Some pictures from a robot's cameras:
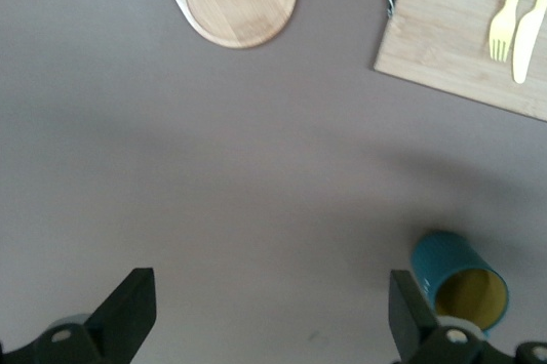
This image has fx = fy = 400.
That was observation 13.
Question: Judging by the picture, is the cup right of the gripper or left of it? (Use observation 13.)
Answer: Right

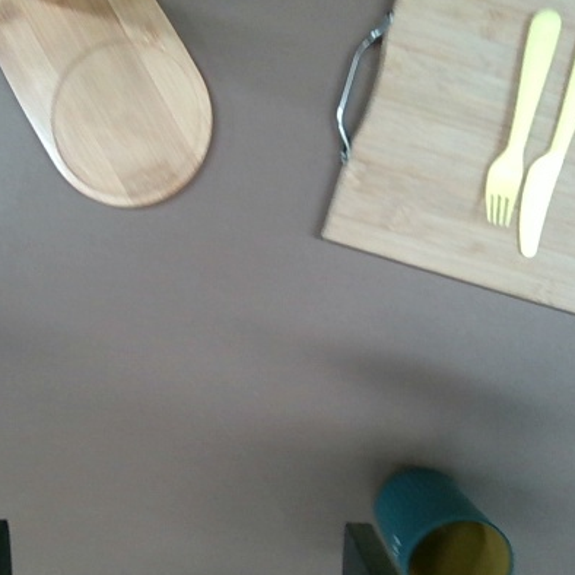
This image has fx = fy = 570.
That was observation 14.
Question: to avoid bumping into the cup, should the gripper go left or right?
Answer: Left

